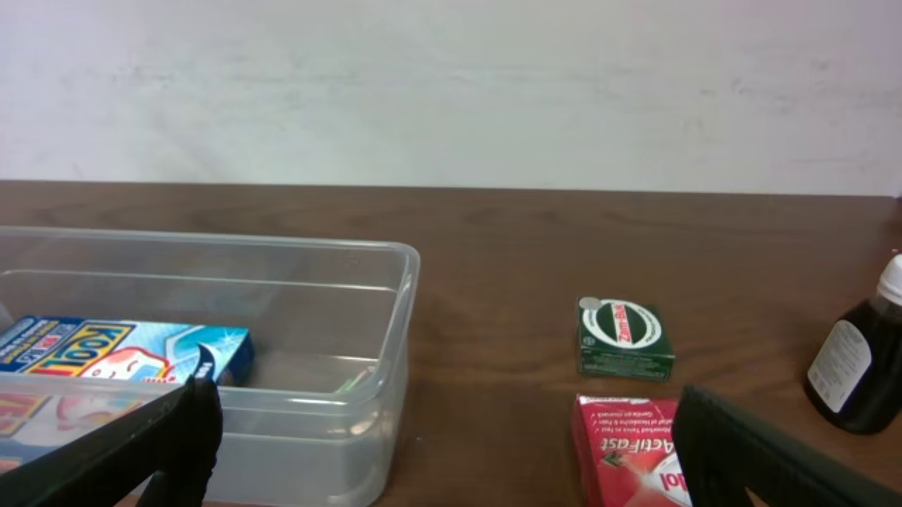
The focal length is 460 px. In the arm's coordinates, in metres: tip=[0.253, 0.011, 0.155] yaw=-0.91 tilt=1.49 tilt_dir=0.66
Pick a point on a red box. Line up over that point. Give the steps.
Red box: at (630, 472)
Where the gripper would land: below the image
Gap right in the image ≈ 0.085 m
Gap up in the image ≈ 0.077 m
Image right, in the arm's axes = (cos(yaw), sin(yaw)) = (cos(-0.91), sin(-0.91)) = (0.614, -0.790)
Image up, in the arm's axes = (-sin(yaw), cos(yaw)) = (0.790, 0.614)
Move = gap right × image right + gap up × image up = 0.085 × (0.614, -0.790) + 0.077 × (0.790, 0.614) = (0.113, -0.020) m
Target = tip + move = (0.253, 0.011) + (0.113, -0.020) = (0.366, -0.009) m
Distance to move = √(0.113² + (-0.020)²) = 0.115 m
Lined up before moving (within 0.02 m)? 0.115 ≥ 0.02, so no
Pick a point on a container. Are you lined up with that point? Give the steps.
Container: at (317, 293)
Where the gripper would land: below the image
Gap right in the image ≈ -0.093 m
Gap up in the image ≈ 0.191 m
Image right, in the arm's axes = (cos(yaw), sin(yaw)) = (cos(-0.91), sin(-0.91)) = (0.614, -0.790)
Image up, in the arm's axes = (-sin(yaw), cos(yaw)) = (0.790, 0.614)
Move = gap right × image right + gap up × image up = -0.093 × (0.614, -0.790) + 0.191 × (0.790, 0.614) = (0.094, 0.191) m
Target = tip + move = (0.253, 0.011) + (0.094, 0.191) = (0.347, 0.202) m
Distance to move = √(0.094² + 0.191²) = 0.213 m
Lined up (within 0.02 m)? 0.213 ≥ 0.02, so no
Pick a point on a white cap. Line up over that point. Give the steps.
White cap: at (891, 279)
Where the gripper would land: below the image
Gap right in the image ≈ 0.244 m
Gap up in the image ≈ 0.150 m
Image right, in the arm's axes = (cos(yaw), sin(yaw)) = (cos(-0.91), sin(-0.91)) = (0.614, -0.790)
Image up, in the arm's axes = (-sin(yaw), cos(yaw)) = (0.790, 0.614)
Move = gap right × image right + gap up × image up = 0.244 × (0.614, -0.790) + 0.150 × (0.790, 0.614) = (0.268, -0.101) m
Target = tip + move = (0.253, 0.011) + (0.268, -0.101) = (0.521, -0.090) m
Distance to move = √(0.268² + (-0.101)²) = 0.286 m
Lined up before moving (within 0.02 m)? 0.286 ≥ 0.02, so no
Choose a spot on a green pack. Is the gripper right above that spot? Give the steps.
Green pack: at (625, 344)
Where the gripper would land: below the image
Gap right in the image ≈ 0.117 m
Gap up in the image ≈ 0.179 m
Image right, in the arm's axes = (cos(yaw), sin(yaw)) = (cos(-0.91), sin(-0.91)) = (0.614, -0.790)
Image up, in the arm's axes = (-sin(yaw), cos(yaw)) = (0.790, 0.614)
Move = gap right × image right + gap up × image up = 0.117 × (0.614, -0.790) + 0.179 × (0.790, 0.614) = (0.213, 0.017) m
Target = tip + move = (0.253, 0.011) + (0.213, 0.017) = (0.466, 0.028) m
Distance to move = √(0.213² + 0.017²) = 0.214 m
Lined up (within 0.02 m)? 0.214 ≥ 0.02, so no
